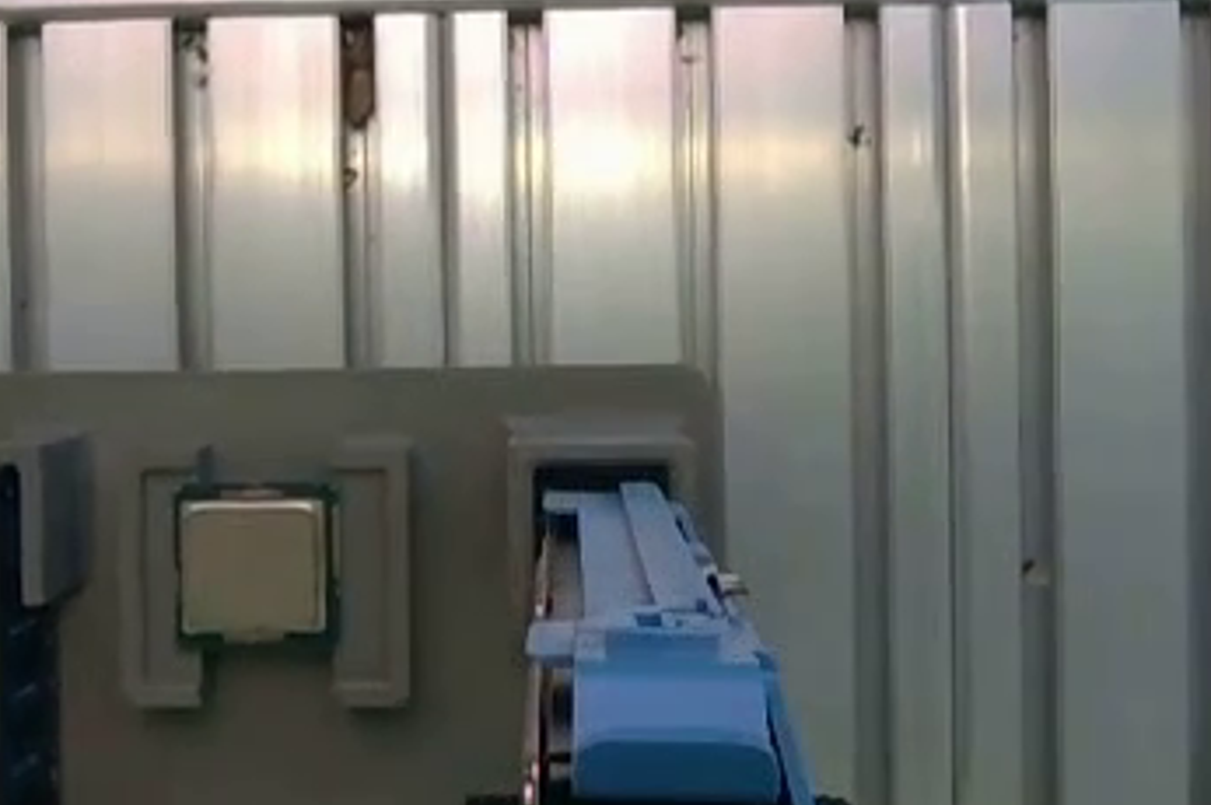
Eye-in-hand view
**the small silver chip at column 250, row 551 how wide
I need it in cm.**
~3.3 cm

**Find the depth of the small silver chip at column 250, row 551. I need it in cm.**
~30.9 cm

